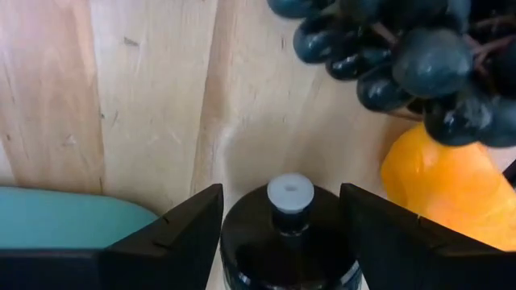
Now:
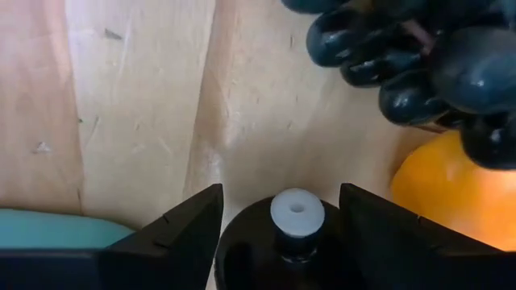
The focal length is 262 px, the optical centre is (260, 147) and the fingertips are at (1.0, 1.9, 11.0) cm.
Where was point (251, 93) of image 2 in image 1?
[249, 88]
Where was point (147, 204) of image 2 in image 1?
[159, 189]
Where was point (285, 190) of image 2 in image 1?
[281, 174]
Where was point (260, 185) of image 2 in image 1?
[260, 171]
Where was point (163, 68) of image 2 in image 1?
[172, 69]
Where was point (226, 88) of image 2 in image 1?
[227, 84]
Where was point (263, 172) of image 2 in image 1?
[262, 159]
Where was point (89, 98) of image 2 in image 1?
[110, 96]
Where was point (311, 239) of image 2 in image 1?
[303, 214]
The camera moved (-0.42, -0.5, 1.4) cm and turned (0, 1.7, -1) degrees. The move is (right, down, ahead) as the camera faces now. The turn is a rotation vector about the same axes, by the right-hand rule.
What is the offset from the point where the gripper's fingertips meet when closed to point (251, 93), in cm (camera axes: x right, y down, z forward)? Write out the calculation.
Match in image 1: (249, 88)
Lens distortion: small
Corrected for the turn = (249, 88) rotated by (0, -1.7, 1) degrees = (242, 88)
Disparity in x = 242 - 251 = -9 px, too small to triangulate
Depth by eye ≈ 9.9 cm
Right of the camera = (x - centre x) · depth / focal length = (251 - 260) · 9.9 / 262 = -0.3 cm
Down from the camera = (y - centre y) · depth / focal length = (93 - 147) · 9.9 / 262 = -2.0 cm
From the fingertips = (right, down, depth) - fingertips = (-0.3, -2.0, 9.9) - (1.0, 1.9, 11.0) = (-1.3, -3.9, -1.1) cm
Is that point where the fingertips would close? no
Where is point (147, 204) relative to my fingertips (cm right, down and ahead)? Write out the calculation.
Match in image 1: (159, 189)
Lens distortion: small
Corrected for the turn = (159, 189) rotated by (0, -1.7, 1) degrees = (149, 188)
Disparity in y = 188 - 204 = -16 px
Pixels from centre = 188 - 147 = 41 px
Depth = (focal length · move down - pixels from centre · move ahead) / disparity = (262 · (-0.5) - 41 · 1.4) / (-16) = (-131 - 57.4) / (-16) = -188.4 / (-16) = 11.8 cm
Right of the camera = (x - centre x) · depth / focal length = (147 - 260) · 11.8 / 262 = -5.1 cm
Down from the camera = (y - centre y) · depth / focal length = (204 - 147) · 11.8 / 262 = 2.6 cm
From the fingertips = (right, down, depth) - fingertips = (-5.1, 2.6, 11.8) - (1.0, 1.9, 11.0) = (-6.1, 0.7, 0.8) cm
Is that point where the fingertips would close? no
